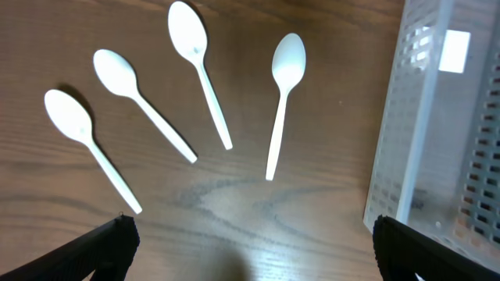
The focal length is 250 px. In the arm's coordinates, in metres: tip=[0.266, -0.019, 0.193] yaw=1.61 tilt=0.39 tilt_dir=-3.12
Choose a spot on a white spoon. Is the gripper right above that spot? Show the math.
White spoon: at (68, 115)
Going straight down, the gripper lands at: (249, 159)
Gap right in the picture: about -0.207 m
Gap up in the picture: about 0.048 m
Picture right, in the arm's axes = (cos(yaw), sin(yaw)) = (cos(1.61), sin(1.61)) = (-0.039, 0.999)
Picture up, in the arm's axes = (-sin(yaw), cos(yaw)) = (-0.999, -0.039)
Move = gap right * picture right + gap up * picture up = -0.207 * (-0.039, 0.999) + 0.048 * (-0.999, -0.039) = (-0.040, -0.209) m
Goal = tip + move = (0.266, -0.019) + (-0.040, -0.209) = (0.226, -0.228) m
Distance to move = sqrt((-0.040)^2 + (-0.209)^2) = 0.213 m
Lined up (within 0.02 m)? 0.213 >= 0.02, so no
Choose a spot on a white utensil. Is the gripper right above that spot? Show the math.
White utensil: at (115, 72)
Going straight down, the gripper lands at: (249, 159)
Gap right in the picture: about -0.154 m
Gap up in the picture: about 0.098 m
Picture right, in the arm's axes = (cos(yaw), sin(yaw)) = (cos(1.61), sin(1.61)) = (-0.039, 0.999)
Picture up, in the arm's axes = (-sin(yaw), cos(yaw)) = (-0.999, -0.039)
Move = gap right * picture right + gap up * picture up = -0.154 * (-0.039, 0.999) + 0.098 * (-0.999, -0.039) = (-0.092, -0.158) m
Goal = tip + move = (0.266, -0.019) + (-0.092, -0.158) = (0.174, -0.177) m
Distance to move = sqrt((-0.092)^2 + (-0.158)^2) = 0.183 m
Lined up (within 0.02 m)? 0.183 >= 0.02, so no
